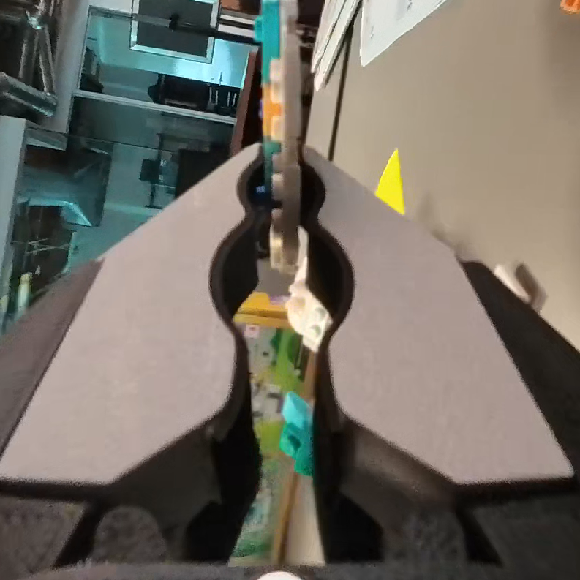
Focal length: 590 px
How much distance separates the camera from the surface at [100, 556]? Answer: ~0.062 m
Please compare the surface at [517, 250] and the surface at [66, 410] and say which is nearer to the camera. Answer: the surface at [66, 410]
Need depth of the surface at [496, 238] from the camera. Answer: ~0.187 m
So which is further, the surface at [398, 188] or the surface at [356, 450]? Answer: the surface at [398, 188]
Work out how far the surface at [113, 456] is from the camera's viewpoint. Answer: ~0.070 m
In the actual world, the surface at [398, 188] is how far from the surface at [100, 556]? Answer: ~0.249 m
